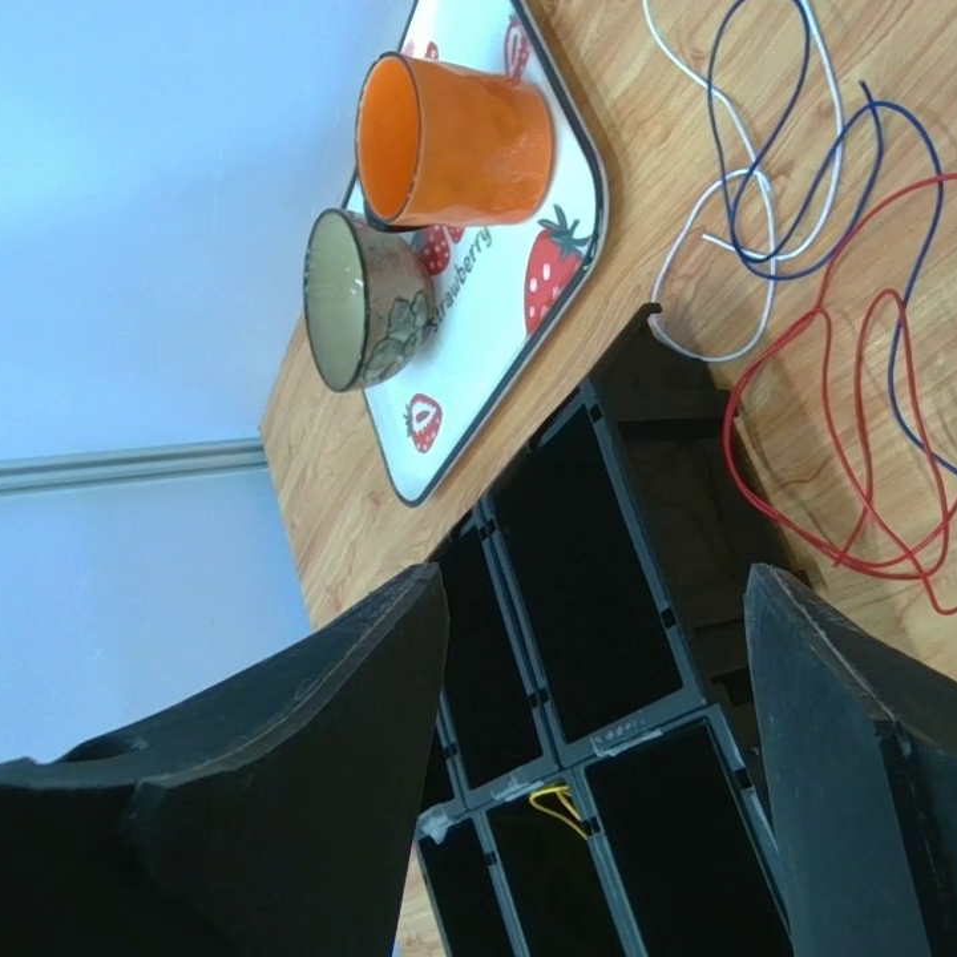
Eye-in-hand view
Would the orange cup survive a crop that discards everything to the left of the gripper?
no
If this image is rotated 90 degrees counterclockwise, would the orange cup end up above or below the gripper?
below
